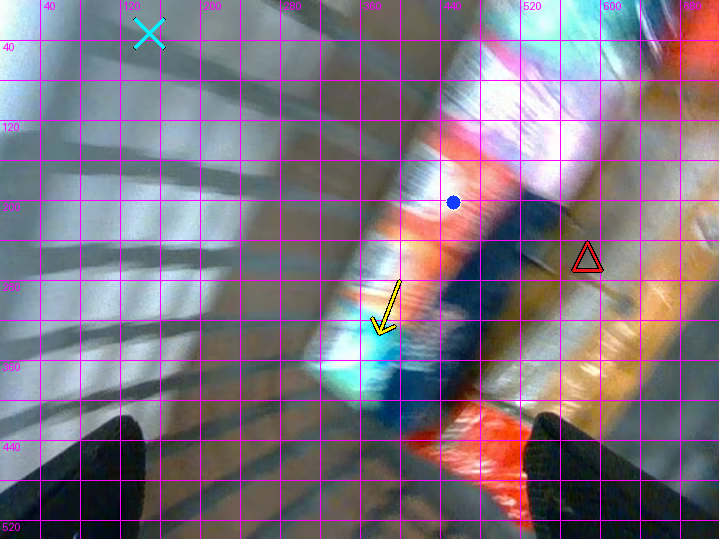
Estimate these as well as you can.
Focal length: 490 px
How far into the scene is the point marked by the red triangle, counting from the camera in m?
0.227 m
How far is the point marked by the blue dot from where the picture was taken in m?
0.248 m
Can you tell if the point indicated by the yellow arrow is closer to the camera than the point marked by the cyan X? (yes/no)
no
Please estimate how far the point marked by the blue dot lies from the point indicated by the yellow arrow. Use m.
0.082 m
